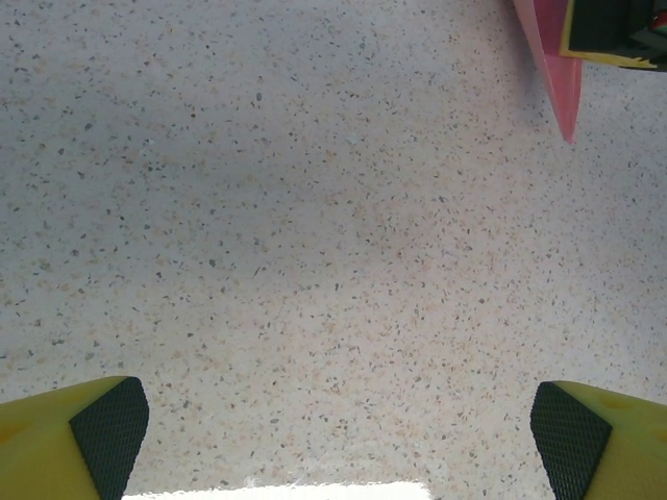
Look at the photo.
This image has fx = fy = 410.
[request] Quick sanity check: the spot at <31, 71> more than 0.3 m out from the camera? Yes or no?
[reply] no
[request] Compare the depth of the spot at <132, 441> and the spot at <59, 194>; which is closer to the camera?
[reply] the spot at <132, 441>
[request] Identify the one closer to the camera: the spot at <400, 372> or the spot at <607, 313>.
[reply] the spot at <400, 372>
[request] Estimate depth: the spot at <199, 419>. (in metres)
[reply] approx. 0.209 m
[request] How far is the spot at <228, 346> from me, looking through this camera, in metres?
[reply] approx. 0.219 m
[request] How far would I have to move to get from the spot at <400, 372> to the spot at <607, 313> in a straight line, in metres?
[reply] approx. 0.183 m
